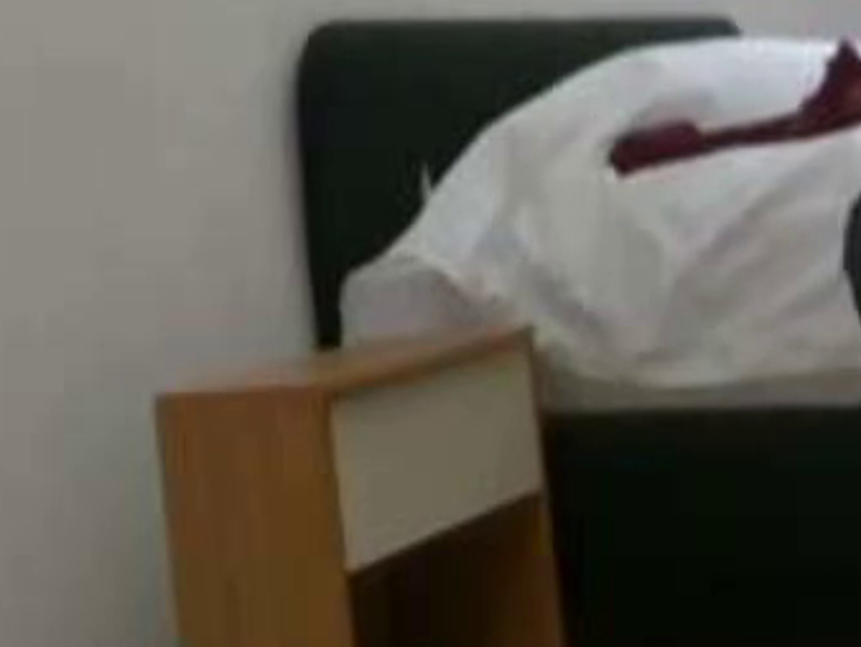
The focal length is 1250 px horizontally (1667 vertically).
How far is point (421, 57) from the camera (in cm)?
212.8
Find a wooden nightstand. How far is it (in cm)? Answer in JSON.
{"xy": [352, 495], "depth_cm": 133.3}
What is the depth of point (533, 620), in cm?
156.5
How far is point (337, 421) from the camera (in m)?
1.328
